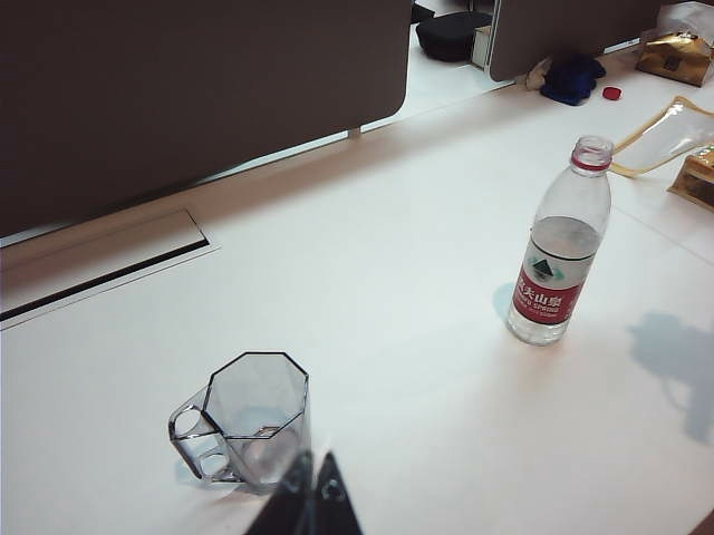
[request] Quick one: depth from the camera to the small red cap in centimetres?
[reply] 100.2 centimeters
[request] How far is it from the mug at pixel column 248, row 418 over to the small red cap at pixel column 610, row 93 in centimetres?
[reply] 93.4 centimeters
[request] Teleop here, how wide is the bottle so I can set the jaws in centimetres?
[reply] 6.0 centimeters
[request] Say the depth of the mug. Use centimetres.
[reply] 45.9 centimeters
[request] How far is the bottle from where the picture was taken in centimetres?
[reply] 46.4 centimeters
